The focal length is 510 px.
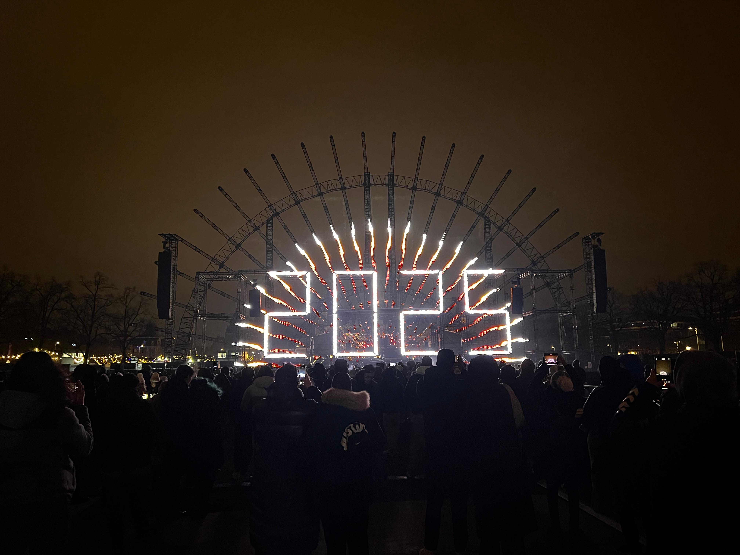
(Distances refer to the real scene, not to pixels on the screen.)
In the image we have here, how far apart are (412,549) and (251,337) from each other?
63129 millimetres

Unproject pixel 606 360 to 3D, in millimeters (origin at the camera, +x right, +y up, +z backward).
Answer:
(2704, -944, -5773)

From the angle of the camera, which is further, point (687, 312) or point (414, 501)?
point (687, 312)

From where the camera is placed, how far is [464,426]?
16.1ft

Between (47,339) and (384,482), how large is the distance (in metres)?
49.7

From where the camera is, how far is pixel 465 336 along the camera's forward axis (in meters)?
39.2

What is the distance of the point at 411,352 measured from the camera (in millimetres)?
28609

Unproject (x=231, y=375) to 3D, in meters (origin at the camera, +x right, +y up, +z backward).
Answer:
(-4.24, -2.98, -15.45)

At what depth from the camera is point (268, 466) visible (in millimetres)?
4023

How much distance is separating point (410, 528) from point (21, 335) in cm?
4862

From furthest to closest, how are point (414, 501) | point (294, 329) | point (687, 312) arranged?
point (294, 329), point (687, 312), point (414, 501)

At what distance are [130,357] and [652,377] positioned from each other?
57.7 metres

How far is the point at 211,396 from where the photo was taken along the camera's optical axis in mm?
6664

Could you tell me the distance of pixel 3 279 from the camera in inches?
1689

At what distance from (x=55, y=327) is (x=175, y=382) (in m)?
50.3

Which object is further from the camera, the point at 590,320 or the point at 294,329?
the point at 294,329

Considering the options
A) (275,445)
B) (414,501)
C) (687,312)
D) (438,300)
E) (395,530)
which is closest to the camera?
(275,445)

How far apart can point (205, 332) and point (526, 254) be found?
81.2ft

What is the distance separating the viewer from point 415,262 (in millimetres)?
36281

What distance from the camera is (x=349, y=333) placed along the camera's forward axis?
145 feet

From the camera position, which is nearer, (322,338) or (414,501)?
(414,501)

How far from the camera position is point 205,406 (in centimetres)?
661

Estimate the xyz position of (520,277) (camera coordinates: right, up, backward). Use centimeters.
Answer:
(1093, -2, -3675)
